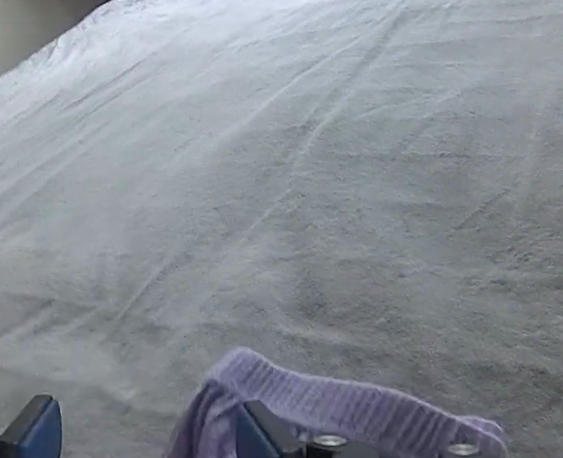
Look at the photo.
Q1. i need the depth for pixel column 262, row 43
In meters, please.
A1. Pixel column 262, row 43 is at a depth of 0.774 meters.

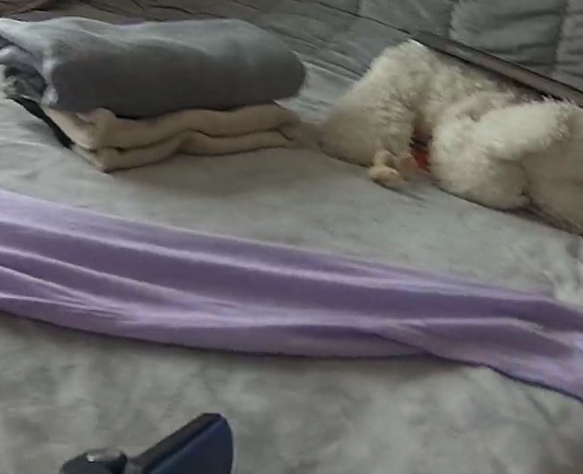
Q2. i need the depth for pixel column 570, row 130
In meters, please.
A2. Pixel column 570, row 130 is at a depth of 0.431 meters.

